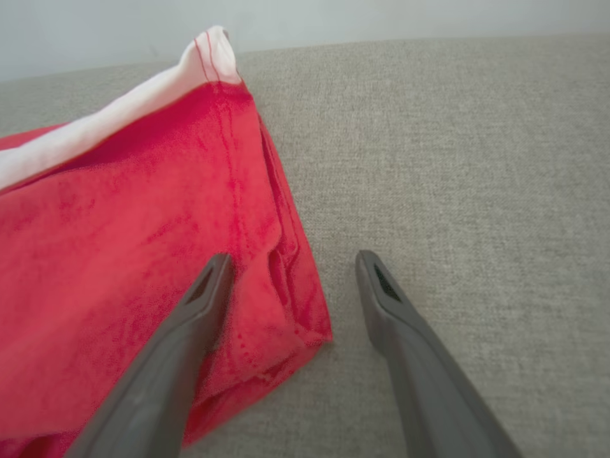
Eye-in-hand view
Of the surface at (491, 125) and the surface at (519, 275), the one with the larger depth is the surface at (491, 125).
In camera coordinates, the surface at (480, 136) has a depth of 0.128 m.
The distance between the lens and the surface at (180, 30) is 0.349 m.
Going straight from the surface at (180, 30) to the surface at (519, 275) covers 0.397 m.
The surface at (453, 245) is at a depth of 0.101 m.
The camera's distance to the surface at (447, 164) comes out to 0.121 m.
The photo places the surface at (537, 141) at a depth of 0.121 m.
